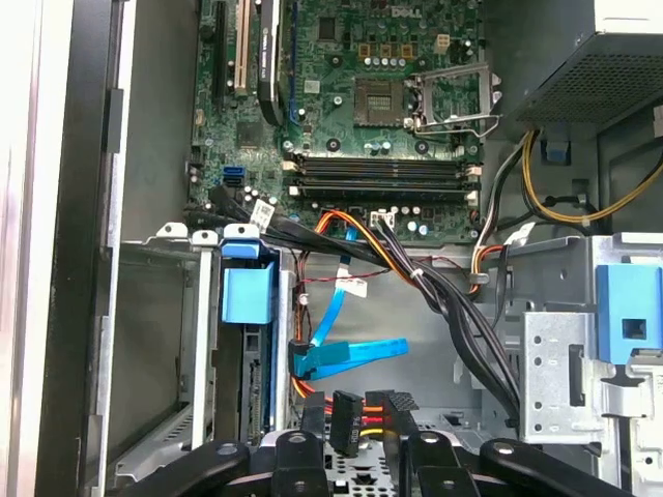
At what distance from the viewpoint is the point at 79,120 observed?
0.615ft

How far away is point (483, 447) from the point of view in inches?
4.30

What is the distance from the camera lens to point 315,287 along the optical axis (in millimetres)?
351

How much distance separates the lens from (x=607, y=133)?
1.112 feet

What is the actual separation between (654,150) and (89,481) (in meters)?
0.395

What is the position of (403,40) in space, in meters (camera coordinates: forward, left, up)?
(0.354, -0.065, 0.184)

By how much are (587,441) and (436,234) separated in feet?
0.615

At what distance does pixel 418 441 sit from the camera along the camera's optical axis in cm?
11.6

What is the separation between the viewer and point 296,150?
1.141 feet

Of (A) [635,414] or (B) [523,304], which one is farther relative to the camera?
(B) [523,304]

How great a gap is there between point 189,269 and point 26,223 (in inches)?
6.15

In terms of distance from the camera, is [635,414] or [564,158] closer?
[635,414]

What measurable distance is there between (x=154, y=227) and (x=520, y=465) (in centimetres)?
24.2

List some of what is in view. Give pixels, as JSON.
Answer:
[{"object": "black cable connector", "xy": [346, 419]}]

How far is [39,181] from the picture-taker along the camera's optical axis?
14.40 inches

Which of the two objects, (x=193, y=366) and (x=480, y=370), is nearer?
(x=480, y=370)

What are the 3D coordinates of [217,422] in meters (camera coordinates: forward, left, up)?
(0.198, 0.054, -0.082)

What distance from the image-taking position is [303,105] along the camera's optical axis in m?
0.351
